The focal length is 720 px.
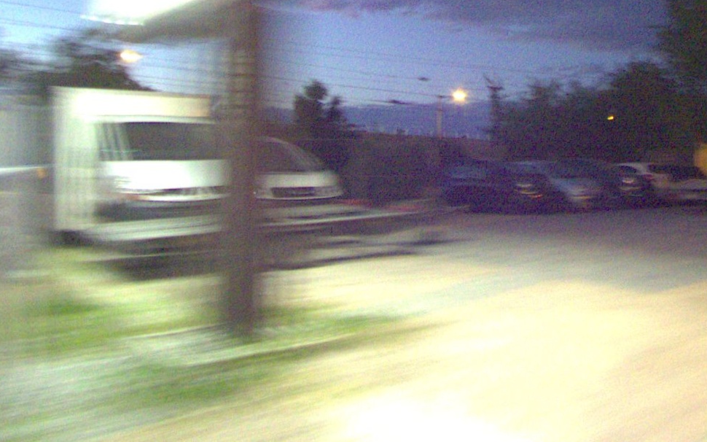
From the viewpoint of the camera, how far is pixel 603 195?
66.0ft

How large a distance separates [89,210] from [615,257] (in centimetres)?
805

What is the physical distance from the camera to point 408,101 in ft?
114

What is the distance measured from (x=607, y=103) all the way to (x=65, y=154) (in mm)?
20585

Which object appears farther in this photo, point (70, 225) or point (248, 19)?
point (70, 225)

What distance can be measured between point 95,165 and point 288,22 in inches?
276

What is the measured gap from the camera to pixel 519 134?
82.0 feet

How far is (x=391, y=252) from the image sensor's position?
10.9m

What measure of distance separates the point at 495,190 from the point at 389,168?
3.61 m

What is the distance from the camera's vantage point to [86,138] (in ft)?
39.9

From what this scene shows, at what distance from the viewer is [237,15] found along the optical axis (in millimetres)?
5327

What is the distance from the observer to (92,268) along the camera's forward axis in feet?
31.4

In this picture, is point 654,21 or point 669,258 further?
point 654,21

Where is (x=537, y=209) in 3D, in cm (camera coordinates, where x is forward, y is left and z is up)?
(2003, -518, 30)

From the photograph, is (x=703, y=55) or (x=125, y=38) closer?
(x=125, y=38)

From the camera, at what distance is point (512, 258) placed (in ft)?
33.2

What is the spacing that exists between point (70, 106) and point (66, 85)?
36cm

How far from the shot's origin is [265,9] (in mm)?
5768

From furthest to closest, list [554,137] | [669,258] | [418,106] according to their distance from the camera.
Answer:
[418,106], [554,137], [669,258]

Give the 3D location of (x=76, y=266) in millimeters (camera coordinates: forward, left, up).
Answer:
(9536, 3461, -526)

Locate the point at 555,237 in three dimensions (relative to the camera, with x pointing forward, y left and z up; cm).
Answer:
(1244, -351, -28)

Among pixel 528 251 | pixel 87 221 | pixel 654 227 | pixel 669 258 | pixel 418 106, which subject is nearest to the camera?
pixel 669 258

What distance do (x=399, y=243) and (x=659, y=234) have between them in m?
4.99
